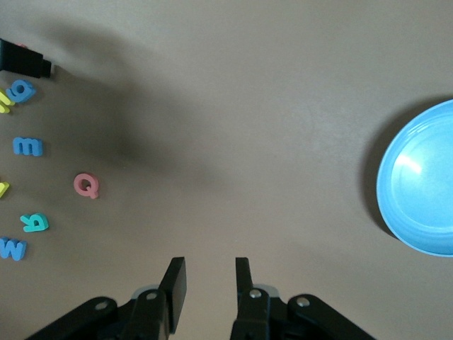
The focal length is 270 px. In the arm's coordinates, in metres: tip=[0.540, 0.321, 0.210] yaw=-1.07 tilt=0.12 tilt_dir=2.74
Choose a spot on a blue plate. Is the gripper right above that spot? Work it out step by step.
Blue plate: at (414, 189)
Where the gripper would land: (233, 185)
Offset right in the picture: about 0.232 m
Offset up in the picture: about -0.003 m
Picture right, in the arm's axes = (cos(yaw), sin(yaw)) = (cos(-1.07), sin(-1.07)) = (0.480, -0.877)
Picture up, in the arm's axes = (-sin(yaw), cos(yaw)) = (0.877, 0.480)
Move = offset right * picture right + offset up * picture up = 0.232 * (0.480, -0.877) + (-0.003) * (0.877, 0.480) = (0.109, -0.205) m
New position = tip + move = (0.540, 0.321) + (0.109, -0.205) = (0.649, 0.116) m
Distance to move = sqrt(0.109^2 + (-0.205)^2) = 0.232 m
Lined up (within 0.02 m)? 0.232 >= 0.02, so no
